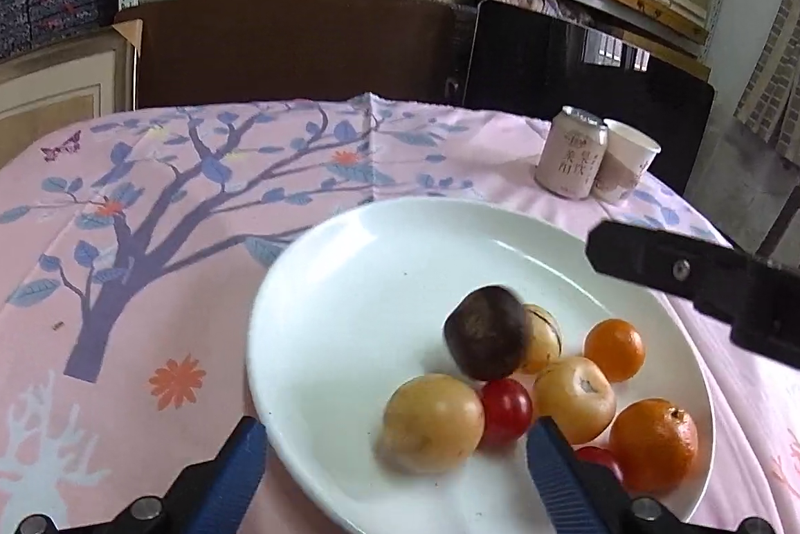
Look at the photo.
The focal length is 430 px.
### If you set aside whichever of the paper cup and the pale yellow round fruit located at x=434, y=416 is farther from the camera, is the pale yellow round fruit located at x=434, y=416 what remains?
yes

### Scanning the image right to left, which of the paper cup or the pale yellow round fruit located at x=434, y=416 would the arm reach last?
the pale yellow round fruit

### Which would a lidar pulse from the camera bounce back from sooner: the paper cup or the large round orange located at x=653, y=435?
the large round orange

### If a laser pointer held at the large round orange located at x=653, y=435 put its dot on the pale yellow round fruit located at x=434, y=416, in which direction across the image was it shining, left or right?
left

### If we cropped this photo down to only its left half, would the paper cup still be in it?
no

